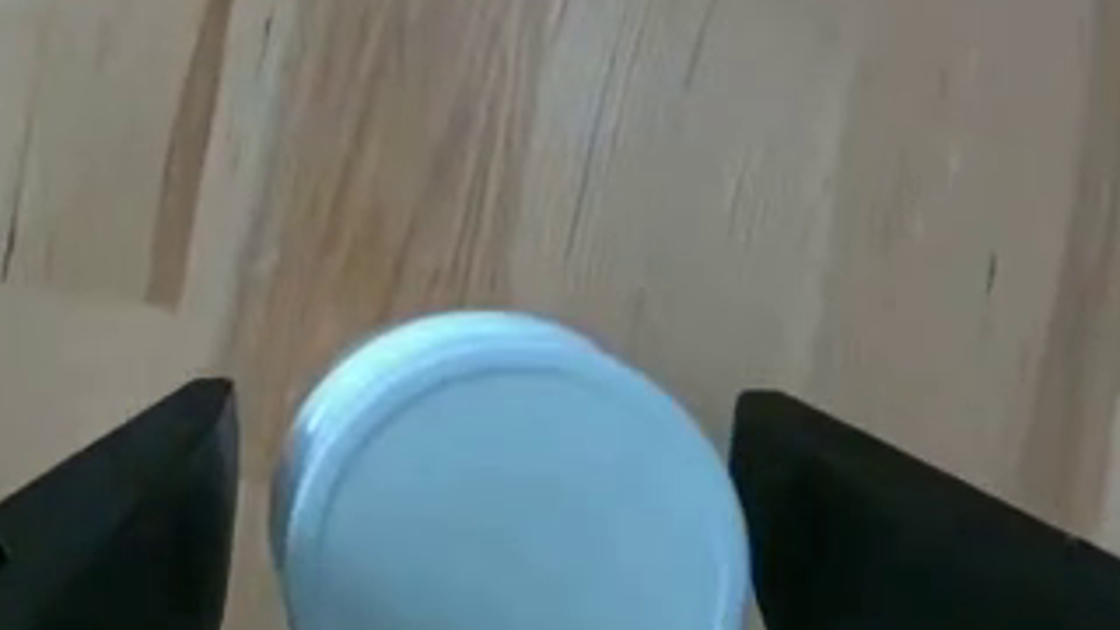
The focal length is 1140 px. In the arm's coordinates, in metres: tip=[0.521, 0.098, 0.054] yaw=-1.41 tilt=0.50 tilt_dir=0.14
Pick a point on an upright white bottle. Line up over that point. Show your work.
Upright white bottle: at (519, 554)
Spot straight below the gripper: (505, 450)
Error right in the picture ≈ -0.001 m
Error up in the picture ≈ -0.008 m
Picture right, in the arm's axes = (cos(yaw), sin(yaw)) = (cos(-1.41), sin(-1.41)) = (0.160, -0.987)
Picture up, in the arm's axes = (-sin(yaw), cos(yaw)) = (0.987, 0.160)
Move = error right * picture right + error up * picture up = -0.001 * (0.160, -0.987) + (-0.008) * (0.987, 0.160) = (-0.008, 0.000) m
Target = tip + move = (0.521, 0.098) + (-0.008, 0.000) = (0.513, 0.098) m
Length of the move = sqrt((-0.008)^2 + 0.000^2) = 0.008 m
Lined up before the move (within 0.02 m)? 0.008 < 0.02, so yes
